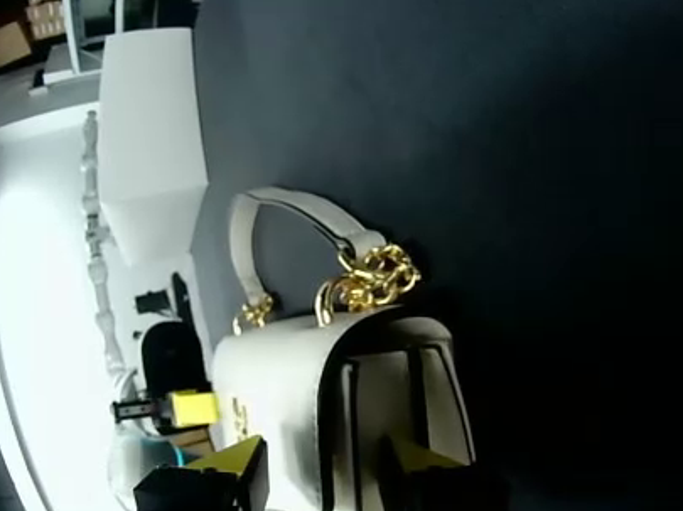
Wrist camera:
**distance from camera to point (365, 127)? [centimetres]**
Around 14 cm.

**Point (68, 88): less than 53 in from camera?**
No.

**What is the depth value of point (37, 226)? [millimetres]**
Depth: 2064 mm.

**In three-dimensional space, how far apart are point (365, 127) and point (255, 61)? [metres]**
About 0.16 m.

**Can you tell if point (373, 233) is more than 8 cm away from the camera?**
Yes.

